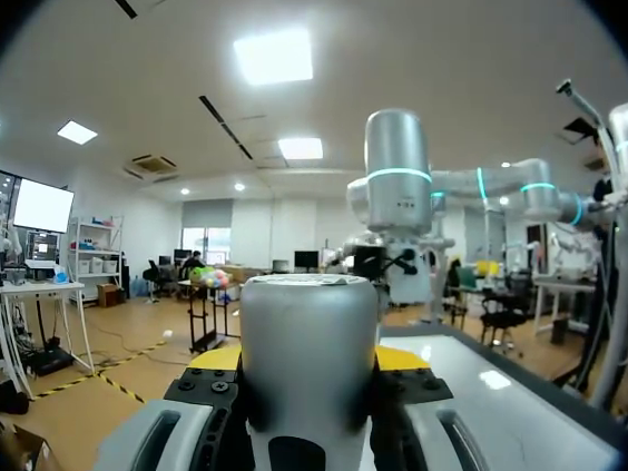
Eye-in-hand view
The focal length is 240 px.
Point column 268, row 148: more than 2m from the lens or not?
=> yes
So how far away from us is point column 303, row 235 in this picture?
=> 4.9m
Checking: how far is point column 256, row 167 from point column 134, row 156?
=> 2.2m
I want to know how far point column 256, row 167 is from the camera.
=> 4.0m
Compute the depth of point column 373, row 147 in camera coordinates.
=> 0.3m
